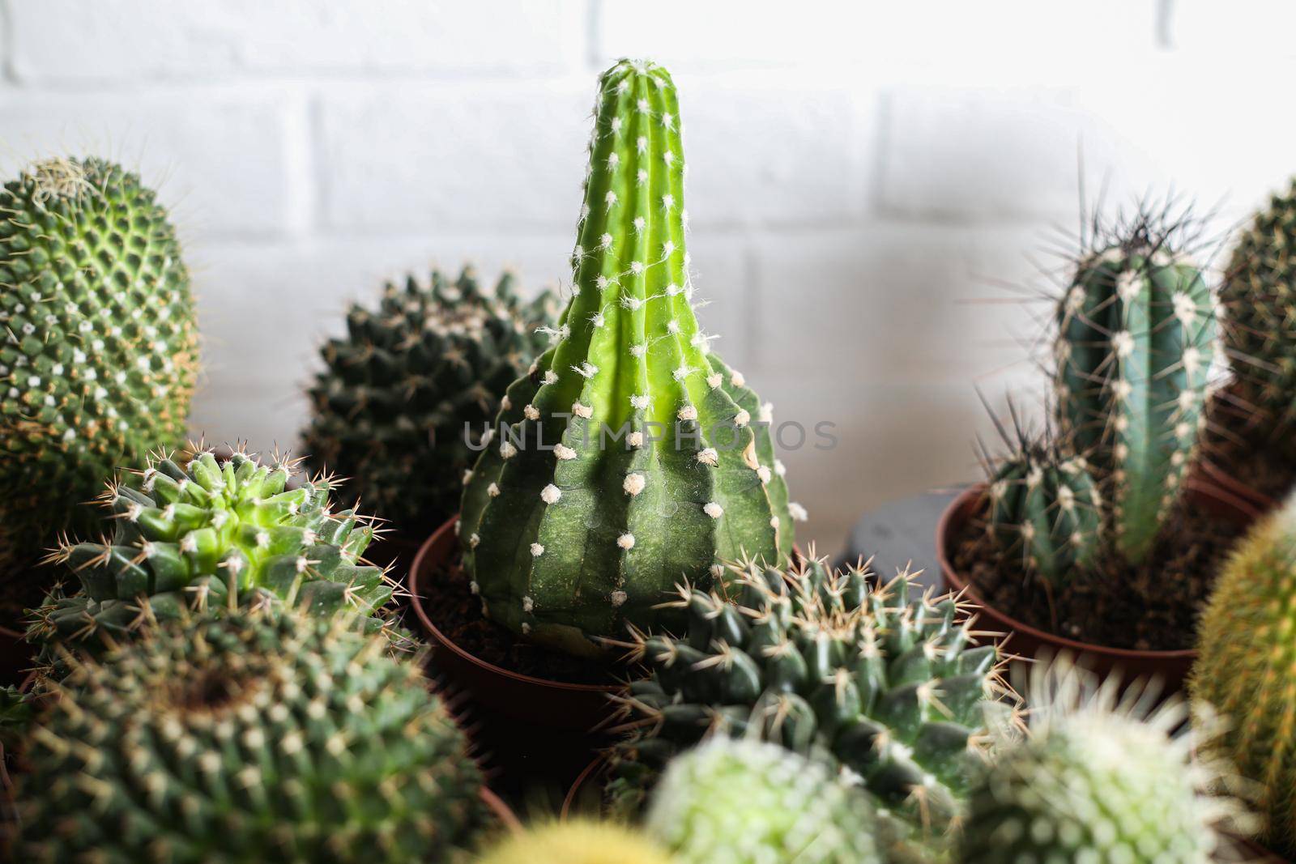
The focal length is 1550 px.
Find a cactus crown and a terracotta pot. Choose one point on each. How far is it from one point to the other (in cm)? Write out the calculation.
Cactus crown: pixel (621, 414), depth ≈ 34.9 cm
Terracotta pot: pixel (1060, 644), depth ≈ 39.2 cm
Gap in the image plane ≈ 12.5 cm
Depth gap = 39.2 - 34.9 = 4.3 cm
Distance = √(gap in the image plane² + depth gap²) = √(12.5² + 4.3²) = 13.2 cm
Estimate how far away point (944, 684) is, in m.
0.30
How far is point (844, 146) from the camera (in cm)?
52.2
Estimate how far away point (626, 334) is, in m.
0.34
